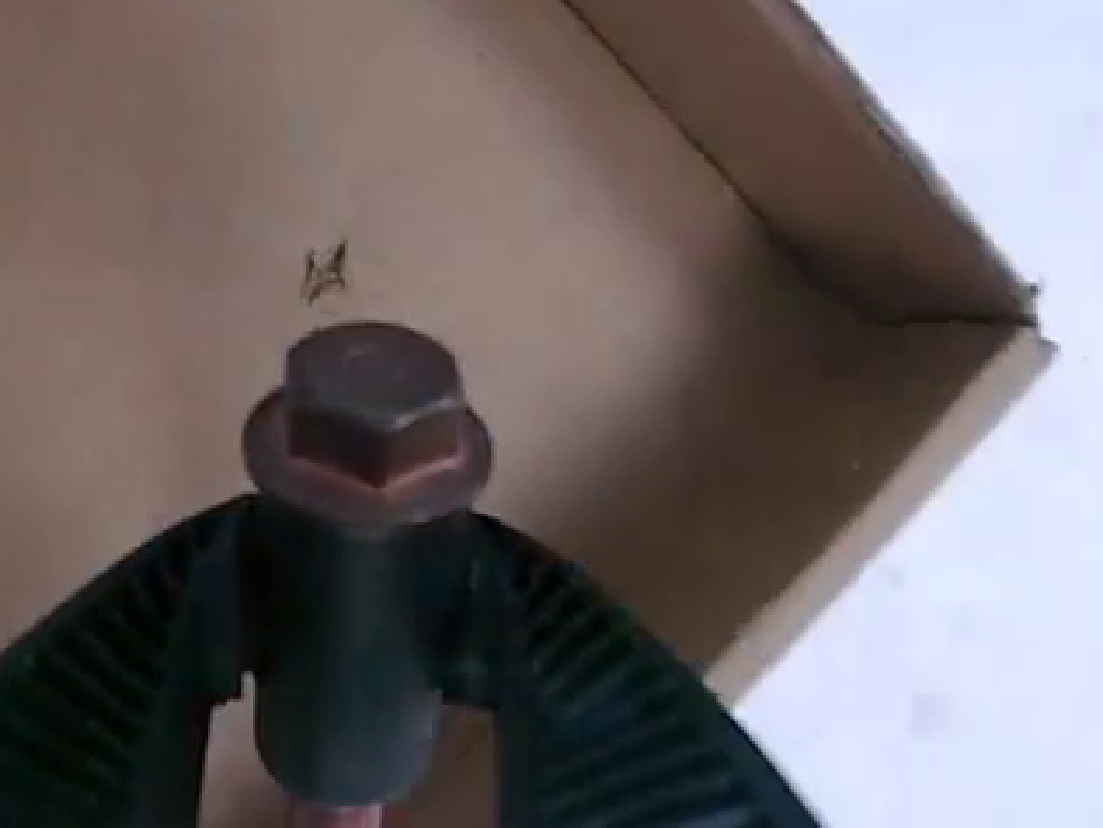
**Question:** Reading the picture as a north-up map, is the dark sleeve at (343, 686) further south than the rusty bolt at (366, 422)?
**Answer:** yes

**Question:** Which of the dark sleeve at (343, 686) or the rusty bolt at (366, 422) survives longer if the picture is cropped downward from its top?
**Answer:** the dark sleeve

